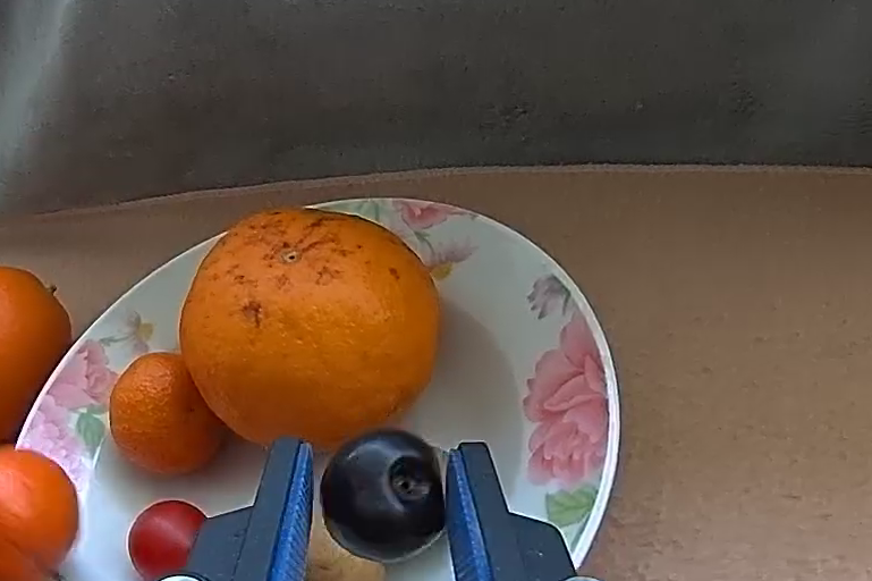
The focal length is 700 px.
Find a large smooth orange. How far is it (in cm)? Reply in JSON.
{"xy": [313, 318], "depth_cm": 16.7}
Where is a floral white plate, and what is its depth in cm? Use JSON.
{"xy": [522, 379], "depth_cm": 18.2}
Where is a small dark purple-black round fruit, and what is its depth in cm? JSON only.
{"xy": [382, 481], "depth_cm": 11.4}
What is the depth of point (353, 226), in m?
0.188
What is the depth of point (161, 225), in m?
0.303
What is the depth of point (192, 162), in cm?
28.6
